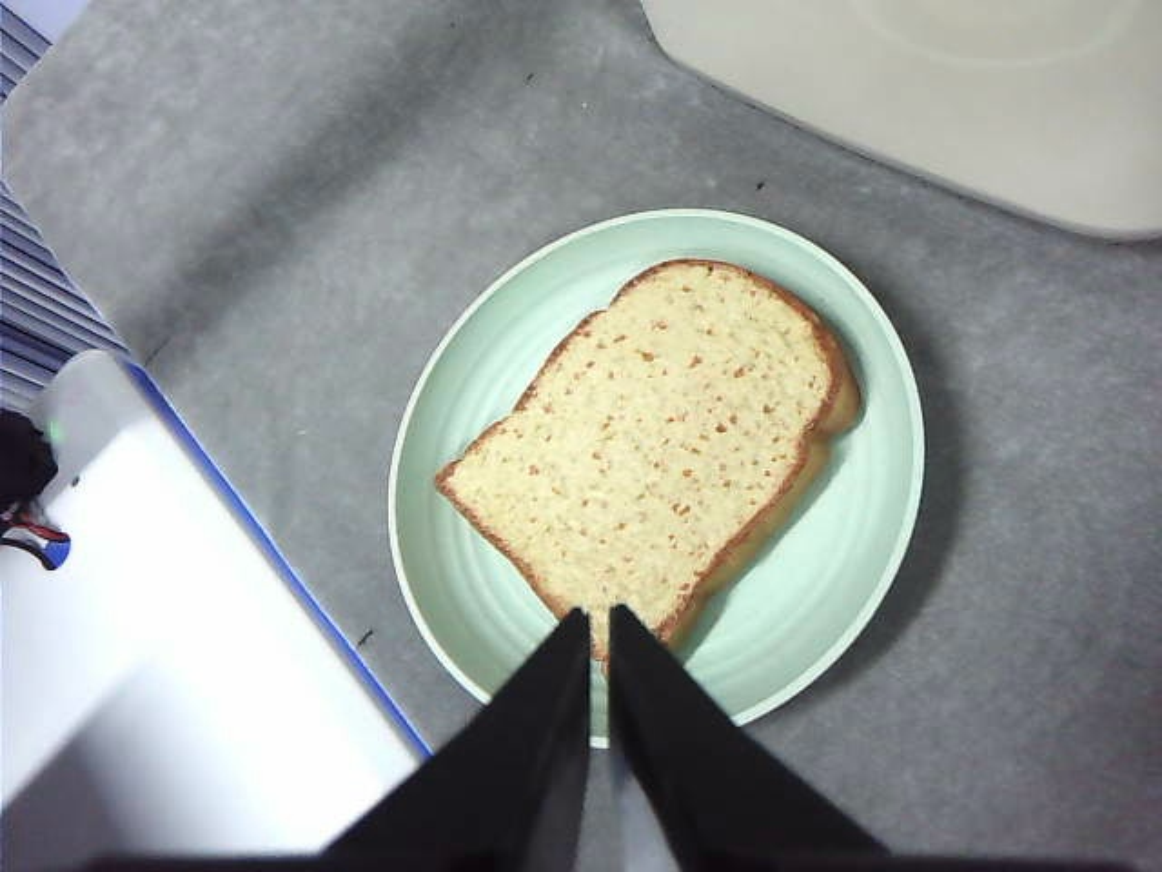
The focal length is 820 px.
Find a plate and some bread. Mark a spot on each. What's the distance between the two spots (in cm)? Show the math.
Plate: pixel (785, 622), depth: about 27.4 cm
Bread: pixel (667, 435), depth: about 29.3 cm
Difference in the image plane: about 7.3 cm
Depth difference = 29.3 - 27.4 = 1.9 cm
Straight-line distance = sqrt(difference in the image plane^2 + depth difference^2) = sqrt(7.3^2 + 1.9^2) = 7.5 cm
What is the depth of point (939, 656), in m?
0.256
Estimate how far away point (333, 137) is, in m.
0.457
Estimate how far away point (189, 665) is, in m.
0.365
